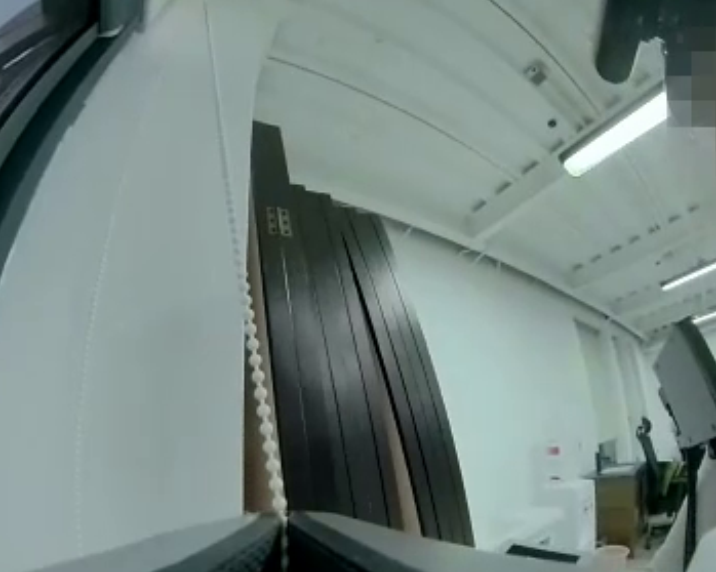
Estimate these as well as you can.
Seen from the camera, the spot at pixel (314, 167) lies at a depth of 1.92 m.
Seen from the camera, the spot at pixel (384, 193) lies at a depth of 2.19 m.
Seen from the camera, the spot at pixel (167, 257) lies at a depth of 0.27 m.
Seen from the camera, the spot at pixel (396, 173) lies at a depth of 2.10 m.
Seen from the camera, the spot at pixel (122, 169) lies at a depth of 0.29 m.
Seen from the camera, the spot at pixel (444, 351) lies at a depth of 2.01 m.
